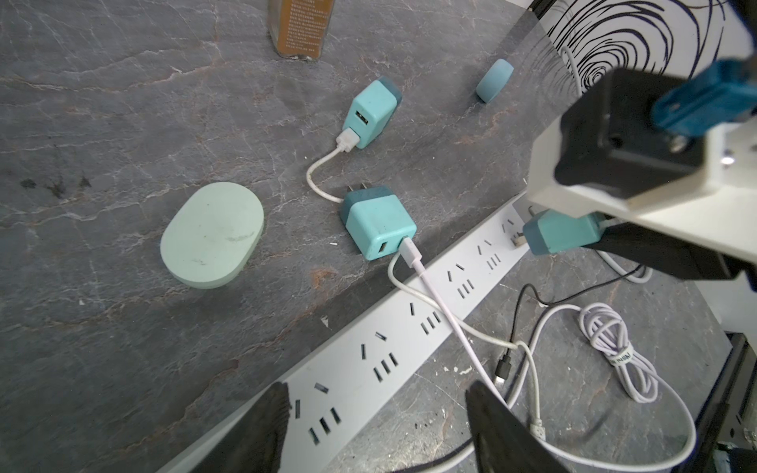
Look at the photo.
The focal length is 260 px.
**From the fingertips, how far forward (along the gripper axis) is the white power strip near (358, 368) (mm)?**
38 millimetres

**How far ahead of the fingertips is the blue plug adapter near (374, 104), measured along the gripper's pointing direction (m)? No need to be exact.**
0.17 metres

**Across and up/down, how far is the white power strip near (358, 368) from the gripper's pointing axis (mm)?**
Left: 9 millimetres / down: 37 millimetres

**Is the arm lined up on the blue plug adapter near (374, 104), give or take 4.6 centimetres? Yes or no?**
No

